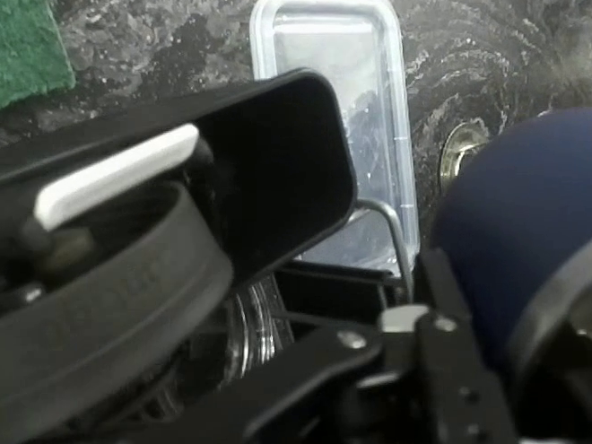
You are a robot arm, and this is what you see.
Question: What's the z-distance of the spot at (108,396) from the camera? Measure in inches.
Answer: 4.9

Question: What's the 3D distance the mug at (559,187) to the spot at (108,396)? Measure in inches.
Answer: 3.8

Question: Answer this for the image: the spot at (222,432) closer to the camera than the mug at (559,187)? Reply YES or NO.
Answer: YES

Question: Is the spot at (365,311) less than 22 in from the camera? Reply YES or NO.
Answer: YES

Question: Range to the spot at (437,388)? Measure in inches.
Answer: 3.9

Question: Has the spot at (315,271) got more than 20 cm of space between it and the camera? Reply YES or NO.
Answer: YES

